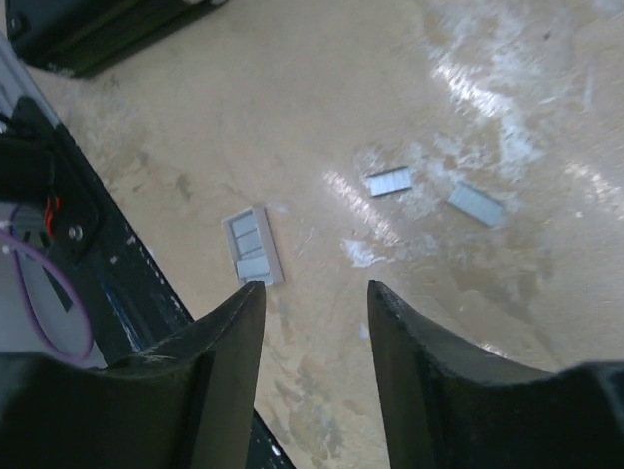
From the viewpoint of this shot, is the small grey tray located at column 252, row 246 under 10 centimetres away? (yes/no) No.
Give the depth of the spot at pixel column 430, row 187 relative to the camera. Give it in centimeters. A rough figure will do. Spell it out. Twenty-one centimetres.
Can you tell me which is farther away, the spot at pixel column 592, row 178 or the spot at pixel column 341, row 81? The spot at pixel column 341, row 81.
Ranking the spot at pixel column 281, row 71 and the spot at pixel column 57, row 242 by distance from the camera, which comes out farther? The spot at pixel column 57, row 242.
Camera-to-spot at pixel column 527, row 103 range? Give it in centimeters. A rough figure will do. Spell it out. Nineteen centimetres.
